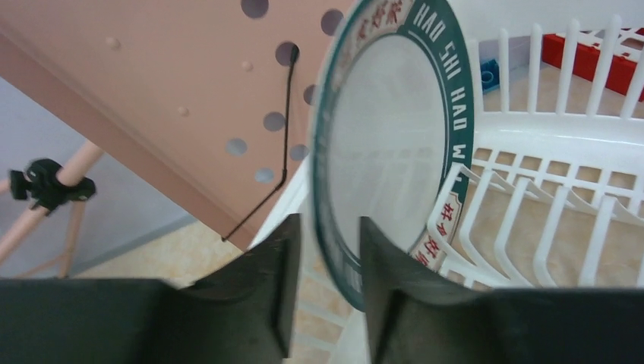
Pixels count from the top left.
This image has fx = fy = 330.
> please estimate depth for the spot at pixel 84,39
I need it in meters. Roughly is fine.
approximately 0.22 meters
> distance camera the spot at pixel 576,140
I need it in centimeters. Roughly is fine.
approximately 26 centimeters
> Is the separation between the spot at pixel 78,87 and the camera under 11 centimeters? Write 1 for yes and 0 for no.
0
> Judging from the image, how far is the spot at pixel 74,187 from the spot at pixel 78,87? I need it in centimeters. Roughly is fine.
approximately 16 centimeters
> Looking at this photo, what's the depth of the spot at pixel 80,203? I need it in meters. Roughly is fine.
approximately 0.38 meters
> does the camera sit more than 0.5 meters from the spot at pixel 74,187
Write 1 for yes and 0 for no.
0
